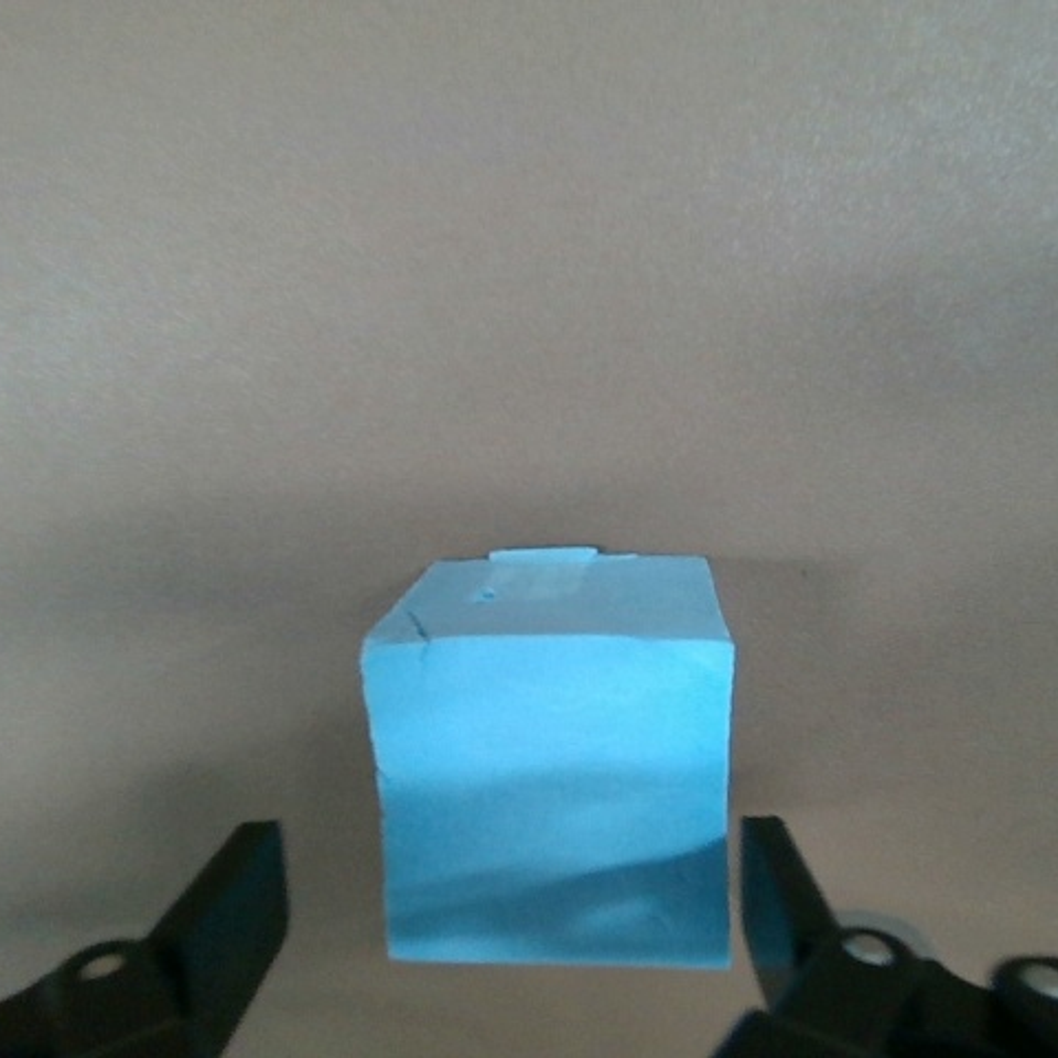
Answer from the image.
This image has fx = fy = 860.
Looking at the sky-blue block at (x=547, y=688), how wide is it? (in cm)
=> 5.6 cm.
